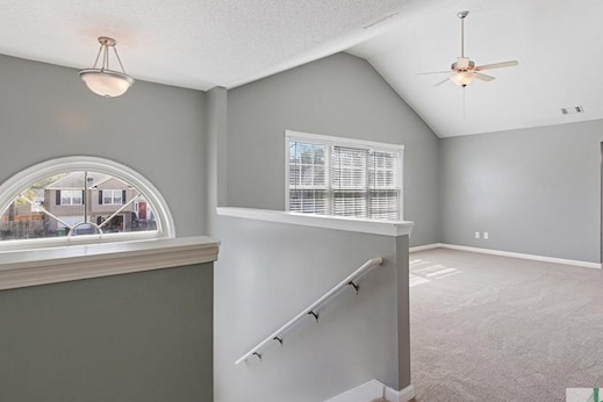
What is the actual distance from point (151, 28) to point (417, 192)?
602 centimetres

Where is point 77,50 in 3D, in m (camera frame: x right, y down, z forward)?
(-2.05, -1.38, 3.30)

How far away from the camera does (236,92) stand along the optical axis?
4.79 metres

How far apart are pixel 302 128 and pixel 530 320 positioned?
3.85 m

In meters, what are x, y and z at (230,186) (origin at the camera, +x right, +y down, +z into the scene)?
(-0.93, -0.20, 4.75)

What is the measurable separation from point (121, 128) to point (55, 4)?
5.64 feet

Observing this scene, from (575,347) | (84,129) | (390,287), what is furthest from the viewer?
(84,129)

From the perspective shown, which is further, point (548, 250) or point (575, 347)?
point (548, 250)

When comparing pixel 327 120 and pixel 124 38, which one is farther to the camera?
pixel 327 120

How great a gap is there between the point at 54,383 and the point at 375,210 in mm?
5930

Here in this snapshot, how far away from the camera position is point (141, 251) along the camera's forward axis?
145 centimetres

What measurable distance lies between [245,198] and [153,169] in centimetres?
121

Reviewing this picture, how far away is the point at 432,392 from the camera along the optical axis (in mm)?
2433

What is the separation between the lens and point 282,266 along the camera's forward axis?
3.46 metres

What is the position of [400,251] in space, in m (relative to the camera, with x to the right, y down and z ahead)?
(0.65, 0.33, 2.31)

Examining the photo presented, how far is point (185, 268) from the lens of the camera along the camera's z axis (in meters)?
1.57

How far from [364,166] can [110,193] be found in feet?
13.6

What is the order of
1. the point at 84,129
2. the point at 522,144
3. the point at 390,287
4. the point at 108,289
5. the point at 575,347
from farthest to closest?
1. the point at 522,144
2. the point at 84,129
3. the point at 575,347
4. the point at 390,287
5. the point at 108,289

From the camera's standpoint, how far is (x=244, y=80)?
4.16 m

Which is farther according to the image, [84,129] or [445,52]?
[445,52]

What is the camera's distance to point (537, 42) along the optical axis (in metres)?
4.80

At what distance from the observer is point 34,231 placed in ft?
12.4

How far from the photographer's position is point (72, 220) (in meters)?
3.98
